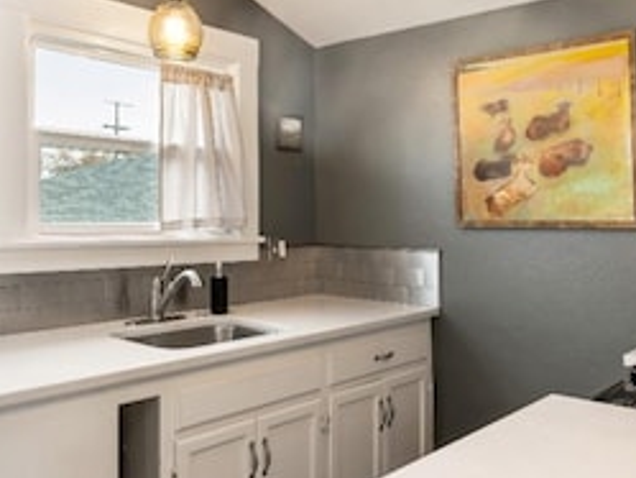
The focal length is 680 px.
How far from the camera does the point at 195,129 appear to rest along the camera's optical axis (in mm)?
2766

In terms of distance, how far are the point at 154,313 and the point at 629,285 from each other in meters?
1.77

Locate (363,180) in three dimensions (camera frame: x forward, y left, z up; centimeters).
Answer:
(327, -21, 28)

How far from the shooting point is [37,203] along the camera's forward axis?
2.30 meters

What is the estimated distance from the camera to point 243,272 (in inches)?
121

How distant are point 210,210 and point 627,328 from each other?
65.5 inches

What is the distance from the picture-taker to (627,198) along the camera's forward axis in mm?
2520

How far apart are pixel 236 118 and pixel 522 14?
4.10ft

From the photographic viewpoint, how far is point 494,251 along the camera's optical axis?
9.43 ft

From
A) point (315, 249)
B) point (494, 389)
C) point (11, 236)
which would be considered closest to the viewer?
point (11, 236)

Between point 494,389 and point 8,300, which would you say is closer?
point 8,300

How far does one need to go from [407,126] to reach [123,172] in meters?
1.28

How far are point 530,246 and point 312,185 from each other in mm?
1141

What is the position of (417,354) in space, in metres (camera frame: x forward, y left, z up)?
(2.94, -0.42, -0.49)

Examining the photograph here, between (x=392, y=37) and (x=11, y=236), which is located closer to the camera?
(x=11, y=236)

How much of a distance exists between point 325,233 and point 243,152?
68cm

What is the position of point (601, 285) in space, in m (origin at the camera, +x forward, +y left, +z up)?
(2.61, -1.07, -0.17)

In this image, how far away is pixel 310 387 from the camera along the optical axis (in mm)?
2376

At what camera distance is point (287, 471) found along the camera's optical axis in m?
2.29

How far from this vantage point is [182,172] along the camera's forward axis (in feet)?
9.01

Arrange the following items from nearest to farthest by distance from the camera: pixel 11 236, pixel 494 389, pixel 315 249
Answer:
1. pixel 11 236
2. pixel 494 389
3. pixel 315 249

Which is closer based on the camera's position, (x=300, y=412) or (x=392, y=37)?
(x=300, y=412)

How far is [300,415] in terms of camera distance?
233 cm
